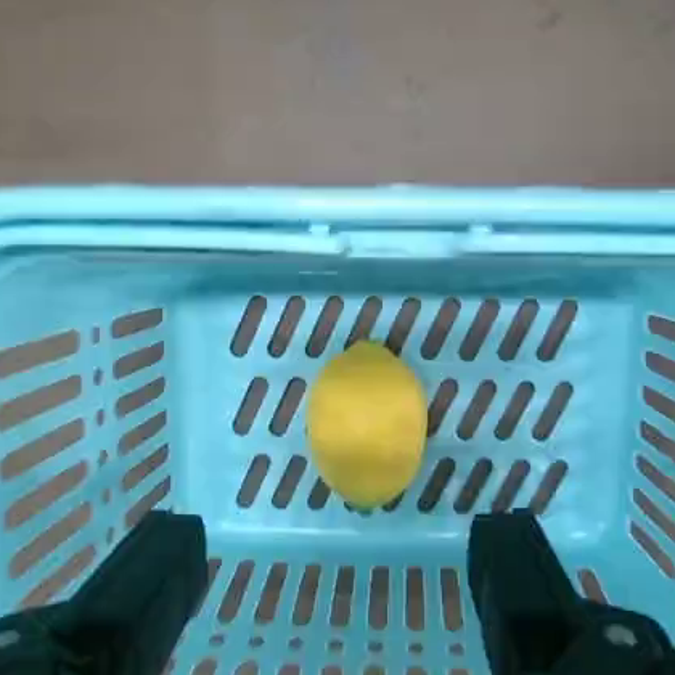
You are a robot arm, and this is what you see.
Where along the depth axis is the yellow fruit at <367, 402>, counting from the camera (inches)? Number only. 12.0
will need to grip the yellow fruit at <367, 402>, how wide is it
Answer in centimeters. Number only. 6.1
